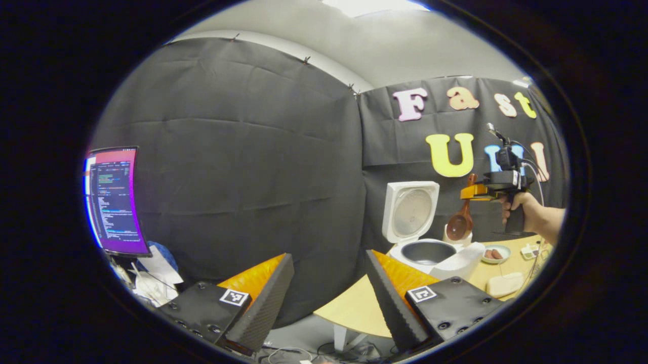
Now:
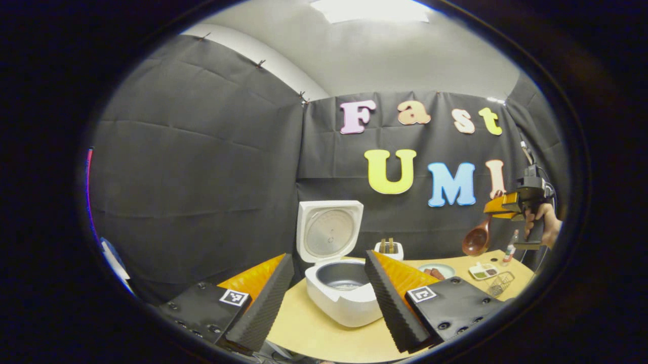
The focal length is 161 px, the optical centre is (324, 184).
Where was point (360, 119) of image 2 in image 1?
[415, 106]
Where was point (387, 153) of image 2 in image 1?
[446, 138]
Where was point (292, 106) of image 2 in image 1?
[346, 98]
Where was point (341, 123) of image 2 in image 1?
[398, 111]
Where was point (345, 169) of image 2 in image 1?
[409, 155]
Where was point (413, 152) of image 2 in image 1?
[470, 136]
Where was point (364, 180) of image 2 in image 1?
[428, 164]
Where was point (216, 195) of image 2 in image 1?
[292, 185]
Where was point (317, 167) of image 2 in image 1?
[381, 154]
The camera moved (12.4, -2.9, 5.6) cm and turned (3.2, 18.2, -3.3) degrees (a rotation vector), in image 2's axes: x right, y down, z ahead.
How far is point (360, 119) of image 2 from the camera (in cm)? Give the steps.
Same point in image 1: (415, 106)
Lens distortion: too large to triangulate
Depth: about 115.0 cm
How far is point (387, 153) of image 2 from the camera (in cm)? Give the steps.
Same point in image 1: (446, 138)
Lens distortion: too large to triangulate
Depth: about 100.6 cm
